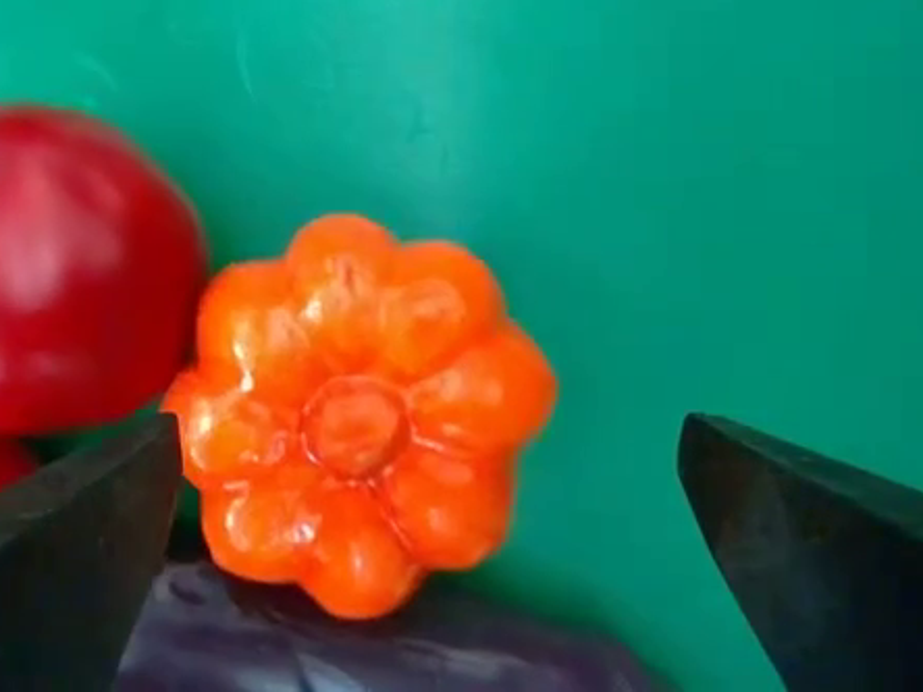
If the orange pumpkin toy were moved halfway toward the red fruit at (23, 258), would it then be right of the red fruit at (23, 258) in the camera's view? yes
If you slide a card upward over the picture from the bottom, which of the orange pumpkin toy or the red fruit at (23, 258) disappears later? the red fruit
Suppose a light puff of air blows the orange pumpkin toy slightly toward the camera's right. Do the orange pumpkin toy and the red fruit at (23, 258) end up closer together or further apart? further apart
